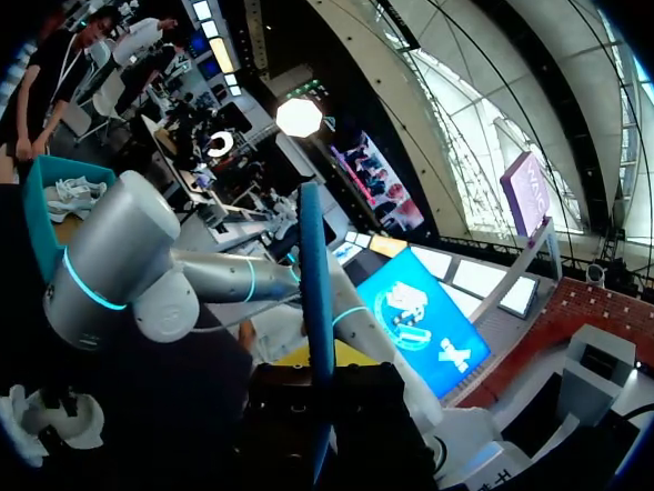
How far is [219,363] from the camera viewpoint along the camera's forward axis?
72.8 cm

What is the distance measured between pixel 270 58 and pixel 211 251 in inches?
234.16

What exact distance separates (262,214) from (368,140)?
140.22 inches

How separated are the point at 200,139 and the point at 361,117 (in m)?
3.98

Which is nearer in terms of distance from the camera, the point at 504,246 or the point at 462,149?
the point at 504,246

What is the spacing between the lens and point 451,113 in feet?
13.62

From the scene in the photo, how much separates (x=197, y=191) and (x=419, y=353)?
7.312 feet

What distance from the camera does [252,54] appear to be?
4.80 meters

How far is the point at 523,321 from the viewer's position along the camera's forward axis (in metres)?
1.87

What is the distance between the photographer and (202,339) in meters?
0.74

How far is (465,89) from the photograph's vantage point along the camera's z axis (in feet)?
11.17

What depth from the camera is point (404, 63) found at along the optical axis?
407.1 centimetres

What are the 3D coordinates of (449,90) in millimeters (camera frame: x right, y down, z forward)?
(2644, -3400, 3789)

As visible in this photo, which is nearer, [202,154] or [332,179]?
[202,154]

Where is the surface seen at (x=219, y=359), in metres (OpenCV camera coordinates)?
(-0.409, 0.428, 0.747)

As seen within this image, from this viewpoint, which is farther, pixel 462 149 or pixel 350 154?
pixel 350 154

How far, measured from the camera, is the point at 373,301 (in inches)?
62.23

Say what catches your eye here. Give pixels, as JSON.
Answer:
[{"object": "insole", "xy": [313, 290]}]
